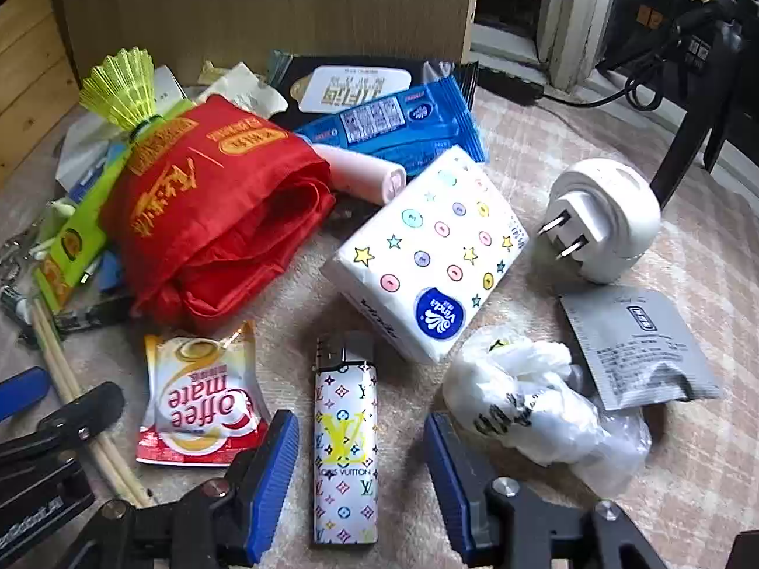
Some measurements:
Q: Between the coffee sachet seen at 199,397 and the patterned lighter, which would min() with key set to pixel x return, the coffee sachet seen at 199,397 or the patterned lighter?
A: the coffee sachet
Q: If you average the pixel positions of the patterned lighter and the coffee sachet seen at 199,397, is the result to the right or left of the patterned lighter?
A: left
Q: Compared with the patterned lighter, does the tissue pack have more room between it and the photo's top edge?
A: no
